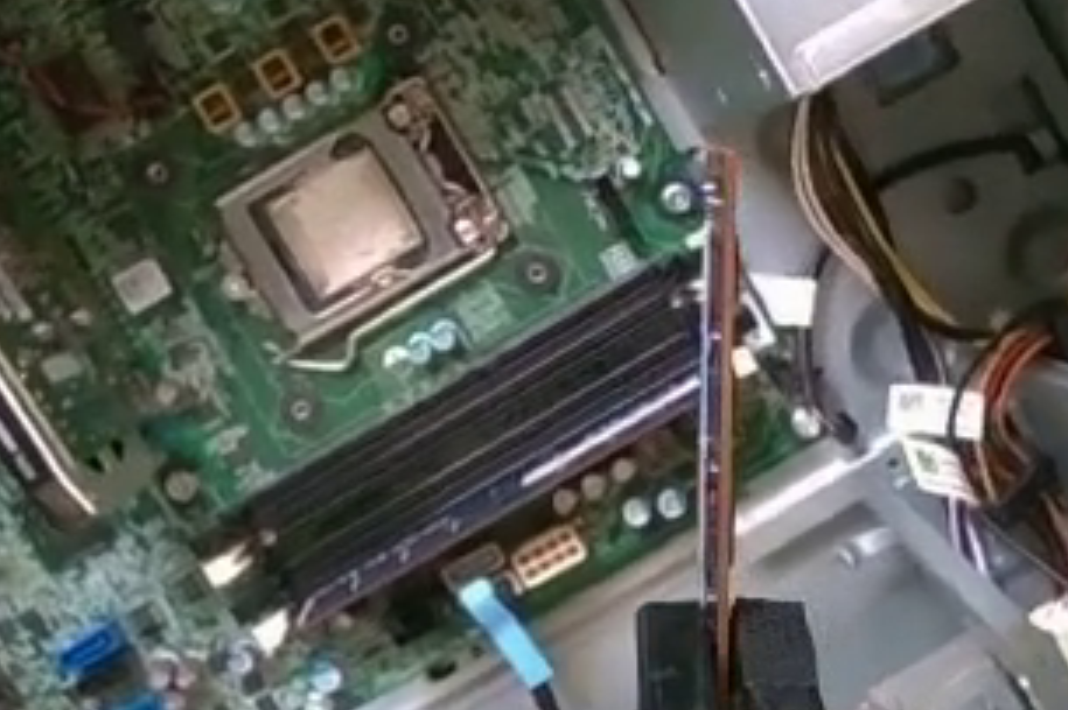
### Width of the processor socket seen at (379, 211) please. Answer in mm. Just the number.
68

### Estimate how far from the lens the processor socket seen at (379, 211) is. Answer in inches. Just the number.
14.7

